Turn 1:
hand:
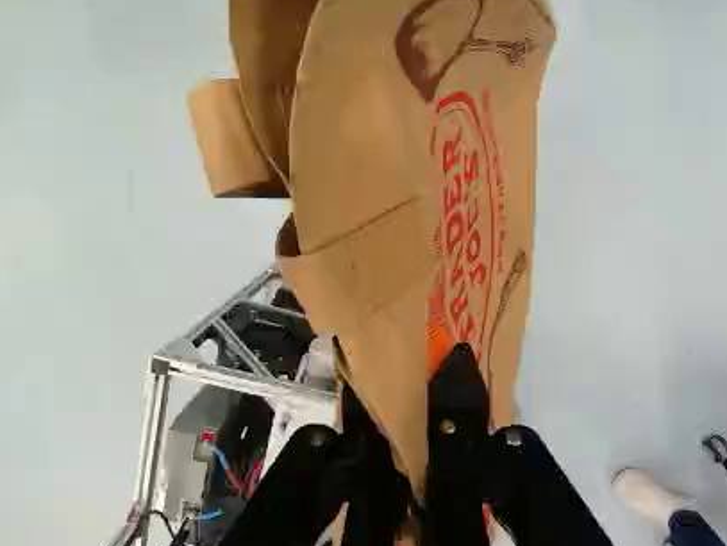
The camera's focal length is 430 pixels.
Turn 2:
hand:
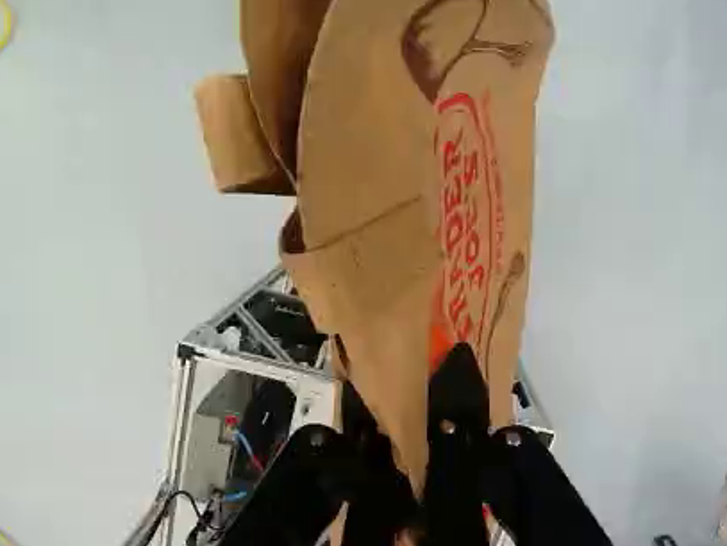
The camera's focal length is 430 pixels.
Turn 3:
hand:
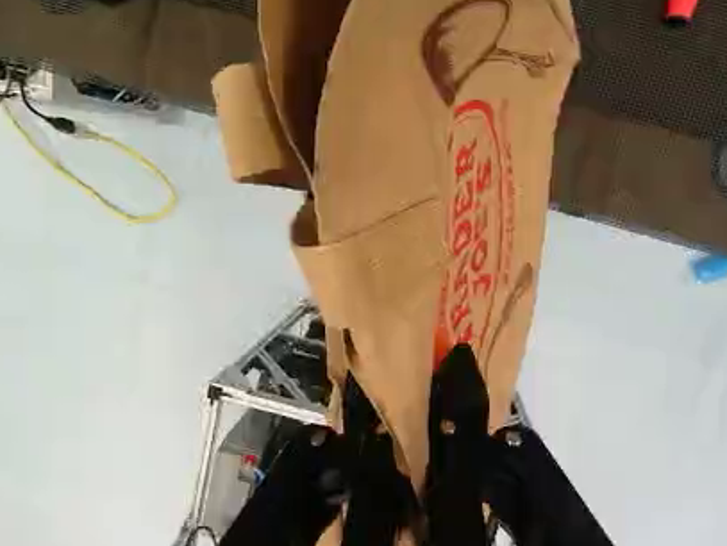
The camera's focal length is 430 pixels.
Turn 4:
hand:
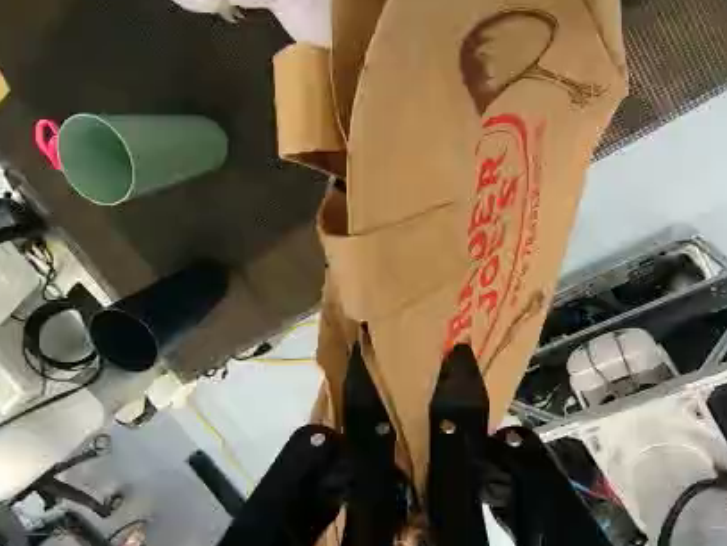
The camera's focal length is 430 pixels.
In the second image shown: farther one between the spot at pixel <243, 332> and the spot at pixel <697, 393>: spot at pixel <697, 393>
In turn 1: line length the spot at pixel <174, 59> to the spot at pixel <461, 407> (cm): 117.7
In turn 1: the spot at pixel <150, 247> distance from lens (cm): 118.8
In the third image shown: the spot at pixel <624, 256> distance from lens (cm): 108.1
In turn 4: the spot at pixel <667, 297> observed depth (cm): 79.7
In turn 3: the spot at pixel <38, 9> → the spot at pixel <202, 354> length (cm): 98.5
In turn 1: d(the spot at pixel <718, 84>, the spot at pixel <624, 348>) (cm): 71.2
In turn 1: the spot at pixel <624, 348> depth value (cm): 111.2
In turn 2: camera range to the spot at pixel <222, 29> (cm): 104.2
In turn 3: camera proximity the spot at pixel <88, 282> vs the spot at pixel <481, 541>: spot at pixel <481, 541>
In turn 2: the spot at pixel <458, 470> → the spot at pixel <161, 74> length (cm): 123.7
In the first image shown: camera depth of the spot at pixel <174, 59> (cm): 105.6
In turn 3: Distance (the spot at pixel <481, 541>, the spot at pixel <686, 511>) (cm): 157.6
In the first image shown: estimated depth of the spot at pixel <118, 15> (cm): 104.4
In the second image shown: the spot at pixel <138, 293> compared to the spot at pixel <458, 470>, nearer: spot at pixel <458, 470>
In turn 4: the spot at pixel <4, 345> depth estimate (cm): 99.6
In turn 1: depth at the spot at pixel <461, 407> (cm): 13.7
